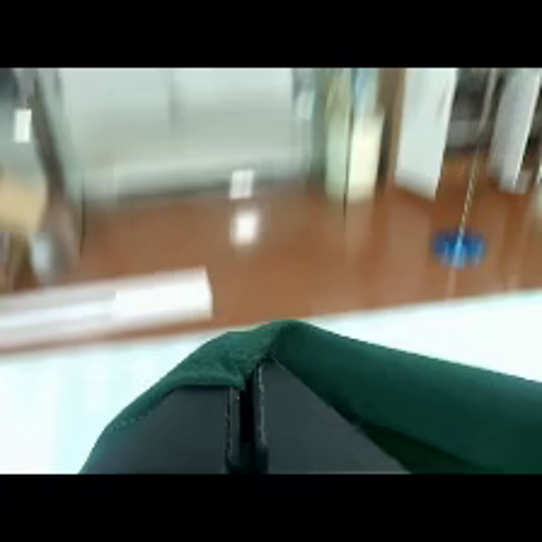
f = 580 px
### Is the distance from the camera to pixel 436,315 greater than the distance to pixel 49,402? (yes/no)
Yes.

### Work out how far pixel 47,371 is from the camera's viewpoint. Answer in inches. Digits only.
38.7

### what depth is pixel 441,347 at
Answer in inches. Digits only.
39.3

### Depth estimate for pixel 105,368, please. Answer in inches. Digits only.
38.7

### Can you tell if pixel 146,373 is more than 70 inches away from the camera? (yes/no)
No.

